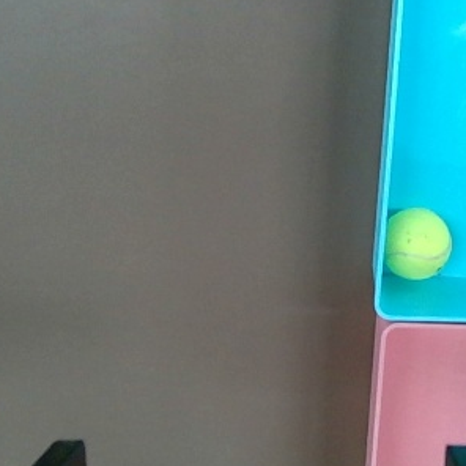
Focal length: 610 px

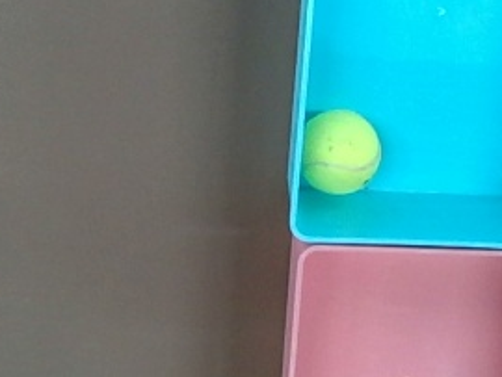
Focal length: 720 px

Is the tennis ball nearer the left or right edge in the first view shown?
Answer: Right.
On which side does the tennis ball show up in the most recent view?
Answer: Right.
